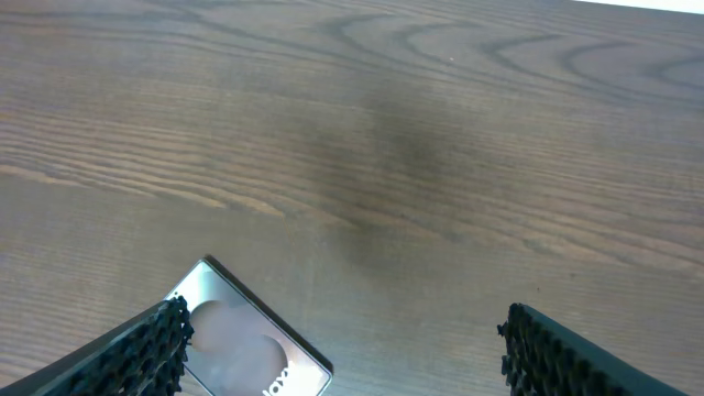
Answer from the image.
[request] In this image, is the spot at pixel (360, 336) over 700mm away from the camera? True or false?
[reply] false
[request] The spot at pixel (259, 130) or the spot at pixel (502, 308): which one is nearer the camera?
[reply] The spot at pixel (502, 308).
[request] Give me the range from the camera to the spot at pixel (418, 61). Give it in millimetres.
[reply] About 433mm from the camera.
